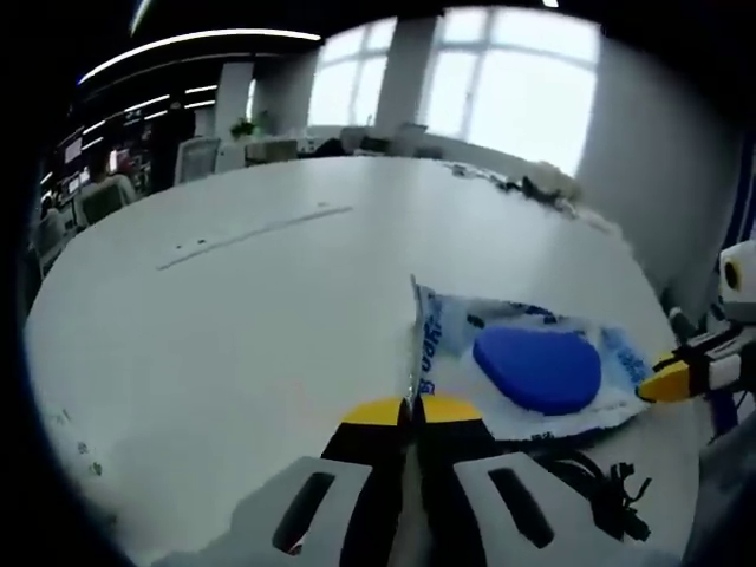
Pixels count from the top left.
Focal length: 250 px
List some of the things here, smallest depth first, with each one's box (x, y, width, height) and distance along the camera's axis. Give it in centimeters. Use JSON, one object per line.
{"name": "blue oval object", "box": [472, 327, 129, 89], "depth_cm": 13.9}
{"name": "office chair", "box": [387, 123, 41, 34], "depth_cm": 183.4}
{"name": "green potted plant", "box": [230, 117, 25, 24], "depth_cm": 220.1}
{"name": "office chair", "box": [339, 126, 30, 29], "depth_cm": 240.2}

